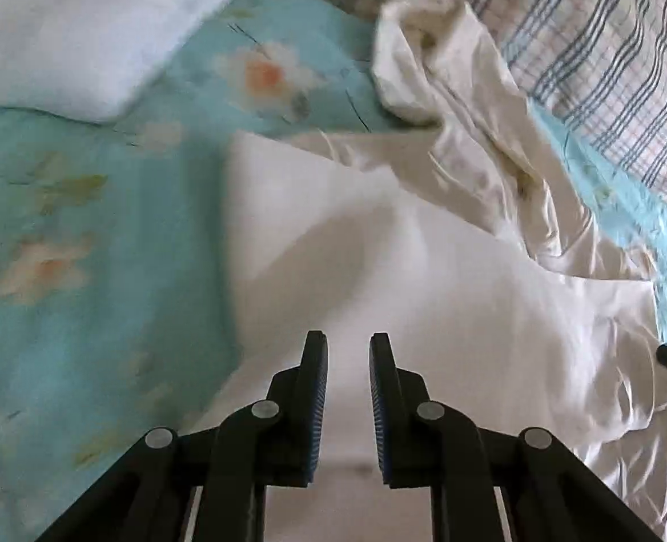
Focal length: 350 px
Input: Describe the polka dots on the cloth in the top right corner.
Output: It has stripes and checks, not polka dots.
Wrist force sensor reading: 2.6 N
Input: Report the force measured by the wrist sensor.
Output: 2.6 N
Input: What's the range from the camera to the spot at pixel (x=539, y=288)? (in millimeters)
Output: 269 millimetres
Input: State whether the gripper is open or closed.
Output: The gripper is open.
Input: What distance separates the spot at (x=440, y=268) from the camera? (in millimeters)
Output: 239 millimetres
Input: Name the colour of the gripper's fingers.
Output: Black
